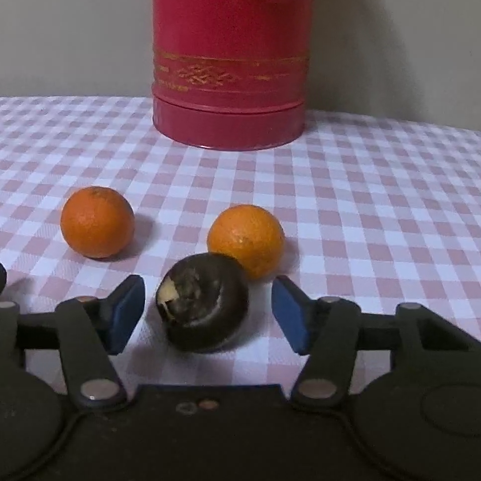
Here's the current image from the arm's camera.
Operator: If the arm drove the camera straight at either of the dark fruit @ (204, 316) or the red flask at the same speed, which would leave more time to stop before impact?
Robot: The red flask.
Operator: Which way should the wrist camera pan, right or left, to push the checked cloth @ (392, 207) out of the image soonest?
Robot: Left.
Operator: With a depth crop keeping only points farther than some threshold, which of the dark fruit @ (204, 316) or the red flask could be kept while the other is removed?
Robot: The red flask.
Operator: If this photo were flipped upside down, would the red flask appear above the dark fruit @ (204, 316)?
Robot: No.
